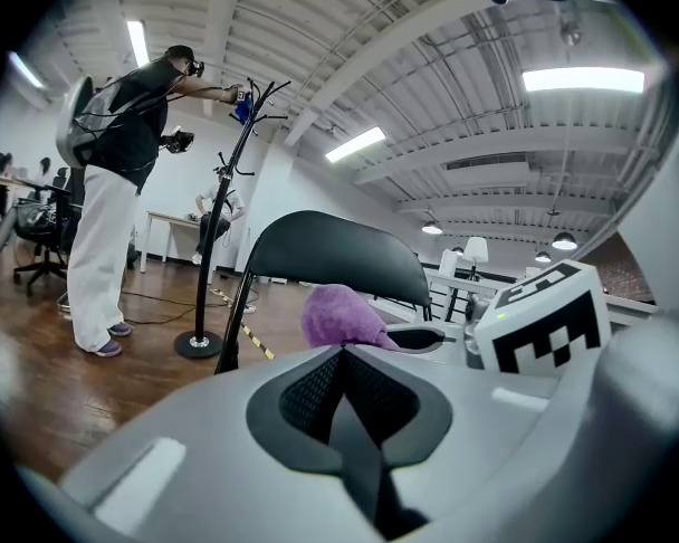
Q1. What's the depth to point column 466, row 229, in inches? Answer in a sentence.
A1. The distance from the camera to point column 466, row 229 is 168.7 inches.

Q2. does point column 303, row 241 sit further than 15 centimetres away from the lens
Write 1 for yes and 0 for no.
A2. 1

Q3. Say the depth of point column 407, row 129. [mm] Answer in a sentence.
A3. The range from the camera to point column 407, row 129 is 2065 millimetres.

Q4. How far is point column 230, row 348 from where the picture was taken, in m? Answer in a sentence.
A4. Point column 230, row 348 has a depth from the camera of 0.237 metres.

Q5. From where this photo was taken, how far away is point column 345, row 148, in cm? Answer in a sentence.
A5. The estimated depth of point column 345, row 148 from the camera is 216.5 centimetres.

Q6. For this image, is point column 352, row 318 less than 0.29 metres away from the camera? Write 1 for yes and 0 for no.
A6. 1

